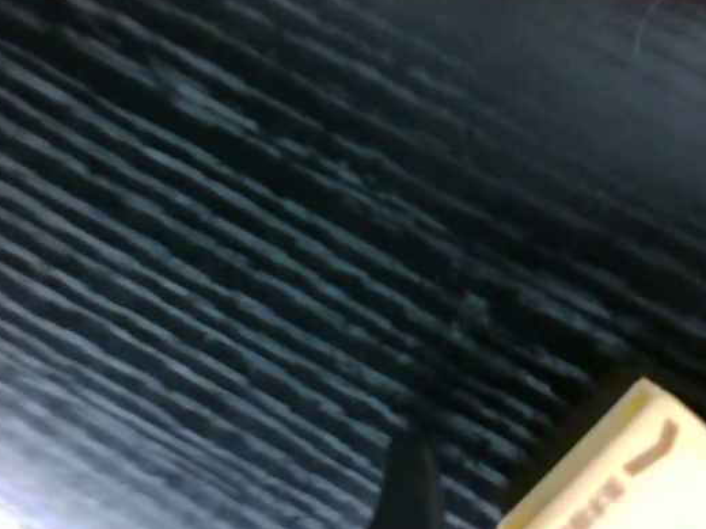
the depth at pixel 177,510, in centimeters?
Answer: approximately 13.1 cm
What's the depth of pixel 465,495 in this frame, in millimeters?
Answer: approximately 129 mm
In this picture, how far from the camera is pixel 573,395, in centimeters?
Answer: approximately 12.7 cm
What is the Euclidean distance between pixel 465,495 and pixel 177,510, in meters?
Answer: approximately 0.046 m
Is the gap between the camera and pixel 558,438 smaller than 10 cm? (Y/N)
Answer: N
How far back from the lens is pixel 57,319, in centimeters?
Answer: approximately 12.8 cm
